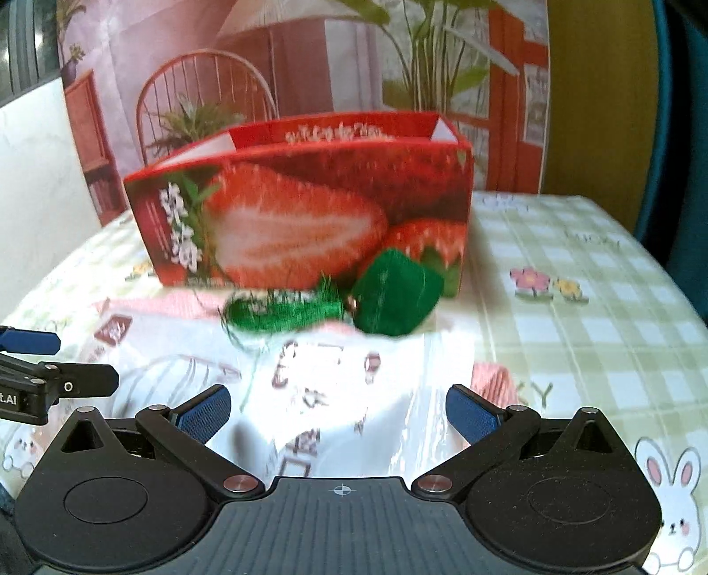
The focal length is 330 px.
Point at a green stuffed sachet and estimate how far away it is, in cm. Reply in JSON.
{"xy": [397, 292], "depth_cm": 20.4}
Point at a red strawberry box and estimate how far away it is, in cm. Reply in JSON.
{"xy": [278, 204], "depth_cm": 24.1}
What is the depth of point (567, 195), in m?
0.496
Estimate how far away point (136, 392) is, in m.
0.180
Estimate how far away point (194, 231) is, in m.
0.273
